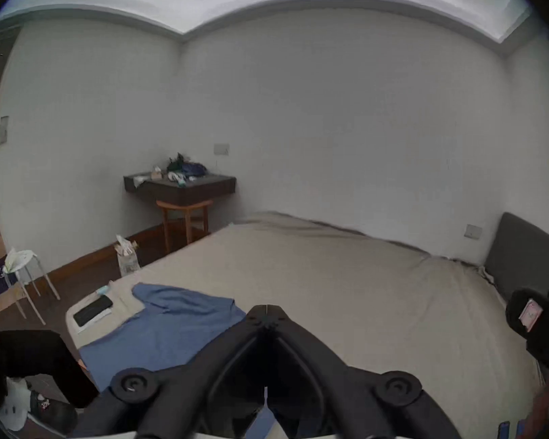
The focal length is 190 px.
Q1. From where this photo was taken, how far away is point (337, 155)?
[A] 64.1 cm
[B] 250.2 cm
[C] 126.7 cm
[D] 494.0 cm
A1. C

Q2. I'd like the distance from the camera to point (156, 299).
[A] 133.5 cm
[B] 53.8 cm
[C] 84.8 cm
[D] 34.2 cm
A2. B

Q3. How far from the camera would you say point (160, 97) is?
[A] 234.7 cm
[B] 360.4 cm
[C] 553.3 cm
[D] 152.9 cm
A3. D

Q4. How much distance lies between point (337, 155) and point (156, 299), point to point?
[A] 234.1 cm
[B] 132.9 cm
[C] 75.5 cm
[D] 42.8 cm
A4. B

